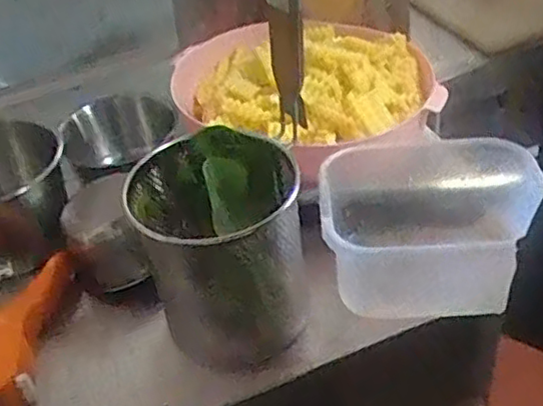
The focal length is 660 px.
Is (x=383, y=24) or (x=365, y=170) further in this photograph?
(x=383, y=24)

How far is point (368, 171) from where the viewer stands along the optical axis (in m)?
0.61

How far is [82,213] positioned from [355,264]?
28.3 centimetres

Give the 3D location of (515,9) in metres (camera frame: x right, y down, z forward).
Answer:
(0.371, -0.295, 0.993)

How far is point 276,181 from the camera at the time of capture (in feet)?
1.84

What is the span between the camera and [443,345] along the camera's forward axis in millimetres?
691

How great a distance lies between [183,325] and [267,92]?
0.26 meters

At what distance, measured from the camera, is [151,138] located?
2.640ft

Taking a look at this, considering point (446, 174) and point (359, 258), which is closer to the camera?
point (359, 258)

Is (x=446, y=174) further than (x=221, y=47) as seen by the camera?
No

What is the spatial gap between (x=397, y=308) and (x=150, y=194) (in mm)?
229

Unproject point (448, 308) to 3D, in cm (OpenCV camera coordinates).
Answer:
(15.1, 9.0, 56.7)

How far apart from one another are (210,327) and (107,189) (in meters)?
0.18

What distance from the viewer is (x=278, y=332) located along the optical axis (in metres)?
0.58

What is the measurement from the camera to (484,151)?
61.0cm

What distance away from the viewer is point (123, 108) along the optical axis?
746 mm

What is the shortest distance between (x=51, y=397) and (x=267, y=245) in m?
0.23

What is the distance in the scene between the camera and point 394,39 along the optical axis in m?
0.74

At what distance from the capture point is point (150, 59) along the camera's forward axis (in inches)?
38.52

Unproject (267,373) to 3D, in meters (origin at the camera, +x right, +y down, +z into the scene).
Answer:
(-0.003, 0.144, 0.562)

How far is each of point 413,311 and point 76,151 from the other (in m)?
0.42

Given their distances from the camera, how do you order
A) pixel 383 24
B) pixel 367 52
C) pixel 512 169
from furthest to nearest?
pixel 383 24 → pixel 367 52 → pixel 512 169

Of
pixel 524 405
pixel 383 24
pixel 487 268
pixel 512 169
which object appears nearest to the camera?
pixel 524 405
